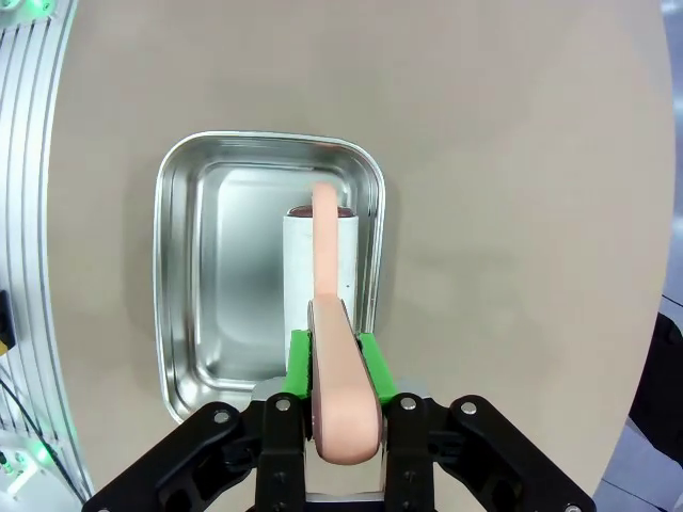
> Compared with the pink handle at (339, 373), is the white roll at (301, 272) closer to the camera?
No
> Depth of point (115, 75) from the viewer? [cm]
22.7 cm
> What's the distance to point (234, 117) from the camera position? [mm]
246 mm
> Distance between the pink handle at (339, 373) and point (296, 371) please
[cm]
1.6 cm
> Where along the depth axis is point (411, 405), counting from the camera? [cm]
10.3 cm
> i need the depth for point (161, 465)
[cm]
7.6 cm
